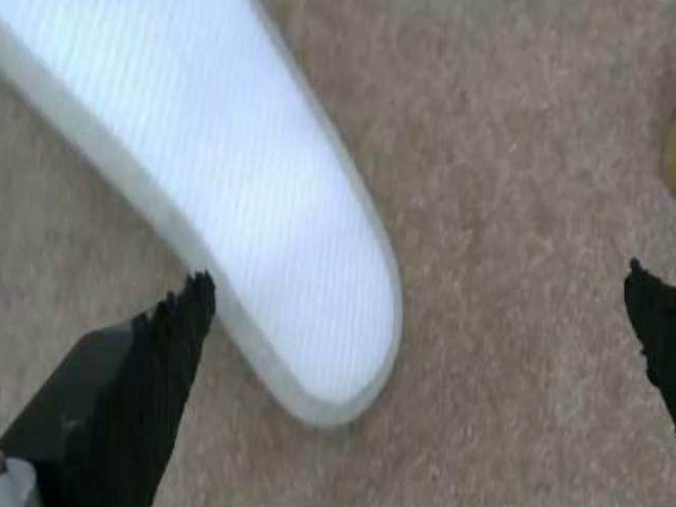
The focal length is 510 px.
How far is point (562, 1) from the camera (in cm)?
30.7
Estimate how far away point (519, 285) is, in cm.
28.1
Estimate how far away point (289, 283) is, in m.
0.208
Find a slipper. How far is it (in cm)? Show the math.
Position in the image: (225, 179)
Endpoints: (105, 179), (277, 31)
Apparent span = sqrt((277 - 105)^2 + (179 - 31)^2) = 227 px
Actual span ≈ 9.4 cm
Distance from the camera = focal length * actual span / apparent span = 510 * 9.4 / 227 = 21.1 cm
